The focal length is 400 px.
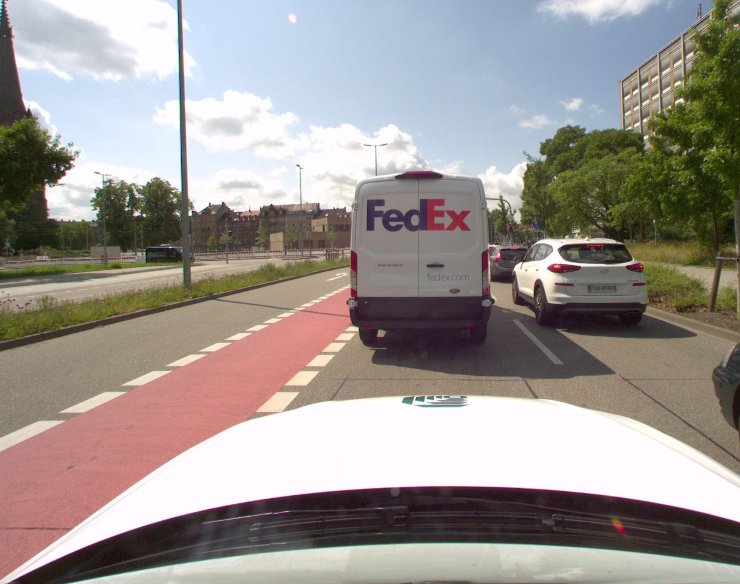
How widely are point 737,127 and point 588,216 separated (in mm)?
27100

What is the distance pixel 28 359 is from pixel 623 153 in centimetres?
3470

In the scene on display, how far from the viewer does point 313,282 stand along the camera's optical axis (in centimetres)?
1676

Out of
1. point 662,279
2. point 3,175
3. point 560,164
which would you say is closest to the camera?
point 662,279

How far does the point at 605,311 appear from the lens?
6589mm

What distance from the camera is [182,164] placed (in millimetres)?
12832

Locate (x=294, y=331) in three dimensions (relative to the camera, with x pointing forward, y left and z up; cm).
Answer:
(767, 129, -67)

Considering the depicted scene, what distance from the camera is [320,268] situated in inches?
913

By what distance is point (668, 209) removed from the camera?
51.3 ft

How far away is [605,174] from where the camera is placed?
27635 millimetres

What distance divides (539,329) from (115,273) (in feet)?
89.5

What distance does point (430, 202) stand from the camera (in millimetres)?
5337

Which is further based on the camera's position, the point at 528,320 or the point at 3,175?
the point at 3,175

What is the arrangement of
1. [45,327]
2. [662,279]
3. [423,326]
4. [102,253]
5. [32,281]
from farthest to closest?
[102,253] → [32,281] → [662,279] → [45,327] → [423,326]

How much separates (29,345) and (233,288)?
6.71 m

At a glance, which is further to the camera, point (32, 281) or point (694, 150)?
point (32, 281)

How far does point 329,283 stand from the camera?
54.0 ft

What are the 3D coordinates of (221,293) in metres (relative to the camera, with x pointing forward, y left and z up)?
(13.02, 4.36, 0.02)

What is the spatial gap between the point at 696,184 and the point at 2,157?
34578 millimetres

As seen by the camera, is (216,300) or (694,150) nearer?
(694,150)

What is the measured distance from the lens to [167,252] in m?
50.3

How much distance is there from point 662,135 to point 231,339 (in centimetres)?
855

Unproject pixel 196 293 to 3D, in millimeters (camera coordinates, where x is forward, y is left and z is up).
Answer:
(12211, 4752, 40)
